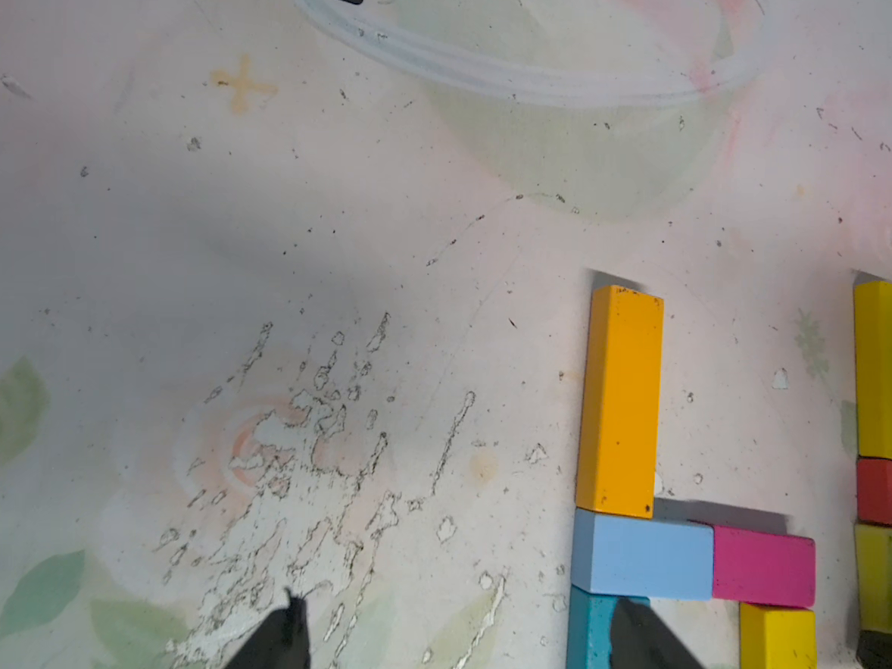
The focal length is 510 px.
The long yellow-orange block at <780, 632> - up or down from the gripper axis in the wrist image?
Down
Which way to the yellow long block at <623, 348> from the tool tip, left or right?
Right
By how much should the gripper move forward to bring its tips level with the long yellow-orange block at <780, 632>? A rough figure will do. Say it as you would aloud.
Eight centimetres
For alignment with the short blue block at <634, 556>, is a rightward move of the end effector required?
Yes
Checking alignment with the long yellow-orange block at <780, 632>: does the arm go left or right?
Right
